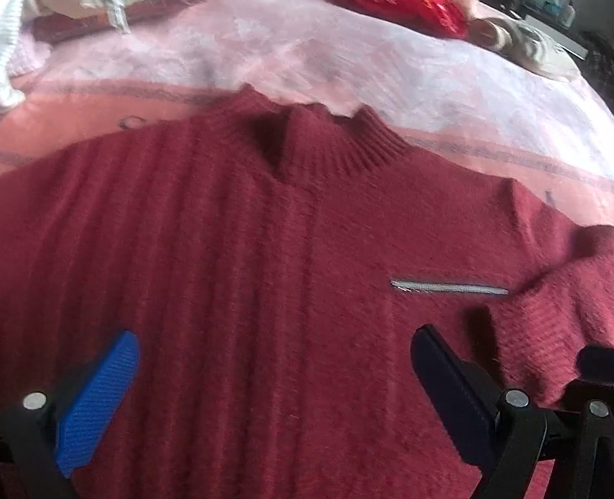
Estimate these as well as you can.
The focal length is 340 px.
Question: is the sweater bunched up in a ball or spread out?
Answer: It's spread out flat, with one sleeve folded in at the right.

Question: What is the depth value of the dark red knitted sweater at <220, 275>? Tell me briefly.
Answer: 7.0 inches from the camera.

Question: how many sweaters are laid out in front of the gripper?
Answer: There is one sweater.

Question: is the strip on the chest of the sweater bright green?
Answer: No, it's silvery grey.

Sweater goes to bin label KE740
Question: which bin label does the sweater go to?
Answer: Bin label KE740

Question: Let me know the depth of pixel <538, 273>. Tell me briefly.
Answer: About 8.2 inches from the camera.

